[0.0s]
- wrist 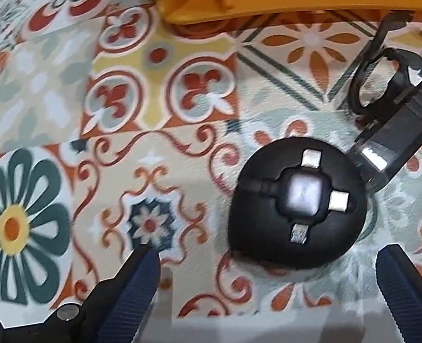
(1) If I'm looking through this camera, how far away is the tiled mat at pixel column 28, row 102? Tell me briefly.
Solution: 8 inches from the camera.
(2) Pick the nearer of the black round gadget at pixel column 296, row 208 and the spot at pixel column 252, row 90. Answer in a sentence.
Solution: It's the black round gadget at pixel column 296, row 208.
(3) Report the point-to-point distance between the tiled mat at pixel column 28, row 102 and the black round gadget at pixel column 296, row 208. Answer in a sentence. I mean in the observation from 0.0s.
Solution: It comes to 7 inches.
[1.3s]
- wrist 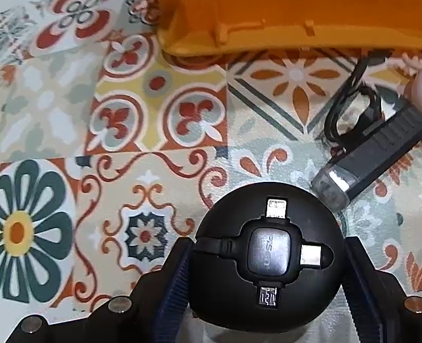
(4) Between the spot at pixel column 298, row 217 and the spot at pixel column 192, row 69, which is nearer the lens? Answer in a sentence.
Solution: The spot at pixel column 298, row 217 sits closer.
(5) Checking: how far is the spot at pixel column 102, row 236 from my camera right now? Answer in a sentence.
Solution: It's about 7 inches away.
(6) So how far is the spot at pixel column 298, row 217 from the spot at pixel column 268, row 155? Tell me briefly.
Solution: Around 3 inches.
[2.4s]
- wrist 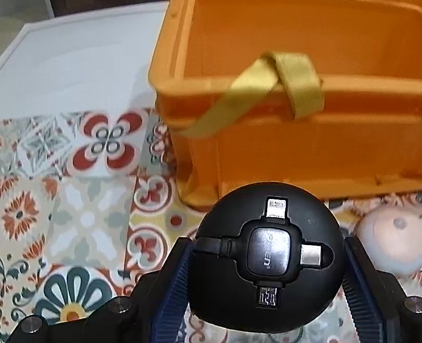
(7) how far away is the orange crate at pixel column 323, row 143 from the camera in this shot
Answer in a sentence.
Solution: The depth is 9 inches.
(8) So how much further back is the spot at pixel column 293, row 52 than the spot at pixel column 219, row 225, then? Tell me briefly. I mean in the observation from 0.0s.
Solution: About 1 inch further away.
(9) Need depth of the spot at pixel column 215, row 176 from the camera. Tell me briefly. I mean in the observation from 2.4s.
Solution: 11 inches.
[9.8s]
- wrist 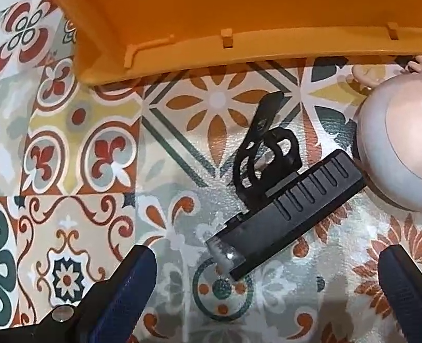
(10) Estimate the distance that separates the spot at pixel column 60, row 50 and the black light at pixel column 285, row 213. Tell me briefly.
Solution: Close to 8 inches.
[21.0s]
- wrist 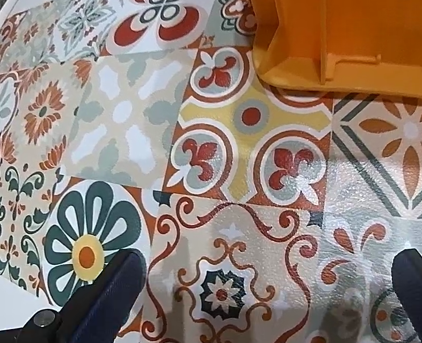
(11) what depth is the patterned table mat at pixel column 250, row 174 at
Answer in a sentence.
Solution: It's about 7 inches away.
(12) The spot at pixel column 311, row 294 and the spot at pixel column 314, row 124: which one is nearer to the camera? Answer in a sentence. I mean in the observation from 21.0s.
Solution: That's the spot at pixel column 311, row 294.
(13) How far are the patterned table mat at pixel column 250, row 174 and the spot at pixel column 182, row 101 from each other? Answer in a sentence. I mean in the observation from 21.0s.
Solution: The distance is about 3 inches.
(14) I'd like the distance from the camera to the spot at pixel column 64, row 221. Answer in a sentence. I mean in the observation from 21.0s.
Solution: The camera is 8 inches from the spot at pixel column 64, row 221.
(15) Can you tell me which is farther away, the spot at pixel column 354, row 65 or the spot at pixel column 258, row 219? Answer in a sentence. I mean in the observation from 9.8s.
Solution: The spot at pixel column 354, row 65, it's more distant.
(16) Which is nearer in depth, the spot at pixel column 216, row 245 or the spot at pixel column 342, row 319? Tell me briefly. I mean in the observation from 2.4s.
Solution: Going with the spot at pixel column 216, row 245.
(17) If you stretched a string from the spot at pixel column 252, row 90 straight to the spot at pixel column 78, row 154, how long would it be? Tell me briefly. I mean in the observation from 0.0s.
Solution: Around 4 inches.
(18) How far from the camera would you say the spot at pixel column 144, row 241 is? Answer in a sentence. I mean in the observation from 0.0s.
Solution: That's 6 inches.
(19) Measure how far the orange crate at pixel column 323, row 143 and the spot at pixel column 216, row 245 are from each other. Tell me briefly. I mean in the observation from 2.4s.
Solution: ~6 inches
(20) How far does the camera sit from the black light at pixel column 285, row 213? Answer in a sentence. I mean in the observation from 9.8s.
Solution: The depth is 5 inches.
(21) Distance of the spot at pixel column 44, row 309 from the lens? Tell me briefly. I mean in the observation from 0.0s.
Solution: 6 inches, roughly.
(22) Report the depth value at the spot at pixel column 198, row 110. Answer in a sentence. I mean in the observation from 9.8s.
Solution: Its depth is about 7 inches.
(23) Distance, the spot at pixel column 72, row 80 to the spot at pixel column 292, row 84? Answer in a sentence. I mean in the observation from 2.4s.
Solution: The distance is about 15 inches.
